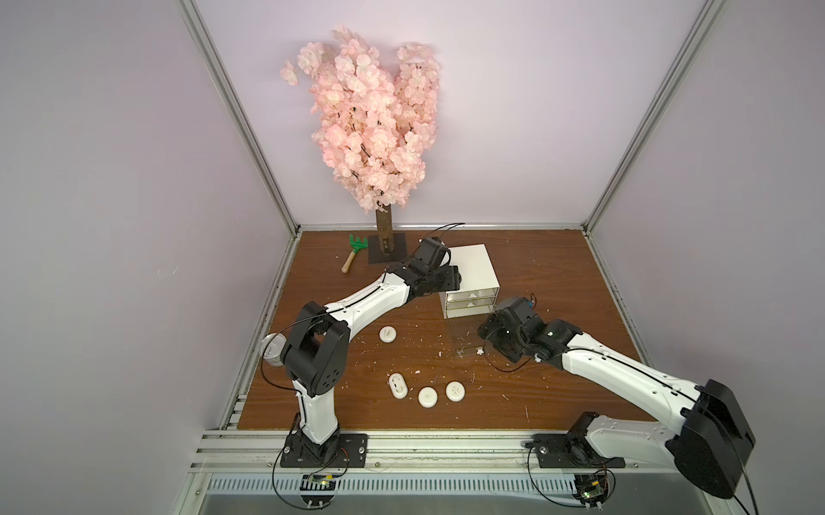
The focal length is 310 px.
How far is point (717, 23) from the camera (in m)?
0.718
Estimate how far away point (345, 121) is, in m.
0.709
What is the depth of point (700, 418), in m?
0.403
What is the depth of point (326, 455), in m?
0.663
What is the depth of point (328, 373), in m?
0.487
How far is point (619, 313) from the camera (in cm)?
102.6
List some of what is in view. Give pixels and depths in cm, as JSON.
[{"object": "white round earphone case bottom", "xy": [428, 396], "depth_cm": 81.2}, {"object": "white oval earphone case", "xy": [398, 385], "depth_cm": 83.0}, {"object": "white round earphone case", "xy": [455, 389], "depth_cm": 82.0}, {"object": "pink blossom artificial tree", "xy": [375, 128], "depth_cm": 66.6}, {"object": "green toy rake", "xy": [356, 245], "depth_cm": 118.6}]
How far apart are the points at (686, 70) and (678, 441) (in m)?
0.874
